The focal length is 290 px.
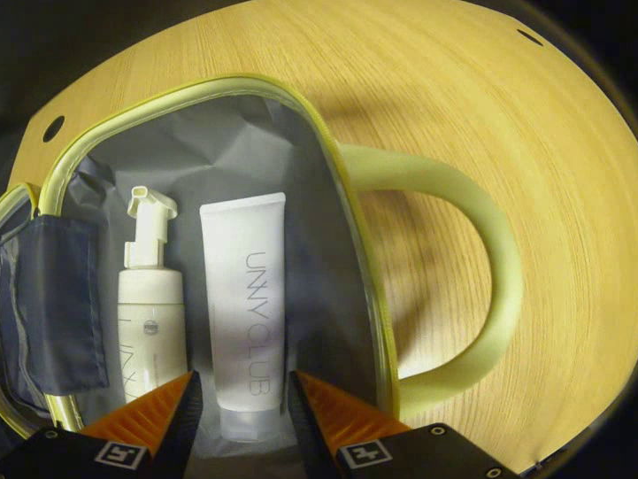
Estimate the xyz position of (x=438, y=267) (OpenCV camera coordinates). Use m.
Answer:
(0.077, 0.018, 0.170)

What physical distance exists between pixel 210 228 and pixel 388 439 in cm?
14.8

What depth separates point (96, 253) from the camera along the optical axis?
165 millimetres

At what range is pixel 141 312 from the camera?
0.14m

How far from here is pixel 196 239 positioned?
0.574ft

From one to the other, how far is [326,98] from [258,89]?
3.19 inches

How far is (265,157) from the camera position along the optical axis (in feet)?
0.57

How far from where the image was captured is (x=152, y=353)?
134 millimetres

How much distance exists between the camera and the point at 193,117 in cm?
15.8

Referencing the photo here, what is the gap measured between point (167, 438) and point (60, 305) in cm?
13.8

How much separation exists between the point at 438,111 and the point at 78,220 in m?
0.30

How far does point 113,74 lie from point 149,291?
1.197 feet

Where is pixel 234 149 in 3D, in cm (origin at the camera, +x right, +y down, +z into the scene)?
(-5.3, -7.0, 17.9)

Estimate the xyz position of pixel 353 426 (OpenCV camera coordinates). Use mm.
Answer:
(19, 78, 86)

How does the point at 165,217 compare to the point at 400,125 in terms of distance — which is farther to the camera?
the point at 400,125

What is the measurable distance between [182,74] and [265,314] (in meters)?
0.28

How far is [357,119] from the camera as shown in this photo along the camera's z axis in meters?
0.20

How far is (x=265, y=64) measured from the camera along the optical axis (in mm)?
223

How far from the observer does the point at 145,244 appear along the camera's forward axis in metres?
0.15

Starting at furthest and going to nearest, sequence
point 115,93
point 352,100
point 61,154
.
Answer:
point 115,93 → point 352,100 → point 61,154

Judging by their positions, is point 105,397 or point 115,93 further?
point 115,93

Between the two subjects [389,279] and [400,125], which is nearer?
[389,279]

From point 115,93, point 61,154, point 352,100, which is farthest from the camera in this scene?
point 115,93
